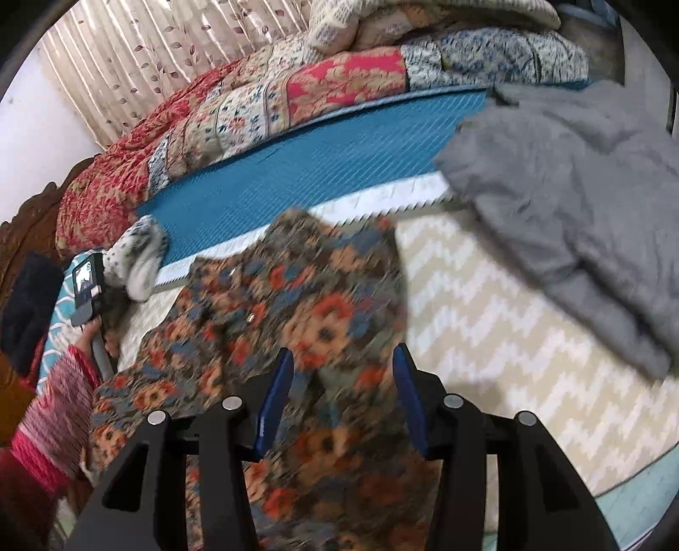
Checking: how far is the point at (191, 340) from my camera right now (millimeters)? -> 205 mm
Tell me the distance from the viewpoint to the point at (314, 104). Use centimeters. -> 41.0 cm
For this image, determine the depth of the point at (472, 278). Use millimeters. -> 184 mm
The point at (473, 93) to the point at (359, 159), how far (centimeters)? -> 26.3 cm
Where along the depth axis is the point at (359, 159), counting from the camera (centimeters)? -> 33.0 cm
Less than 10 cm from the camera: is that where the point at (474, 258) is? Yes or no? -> No
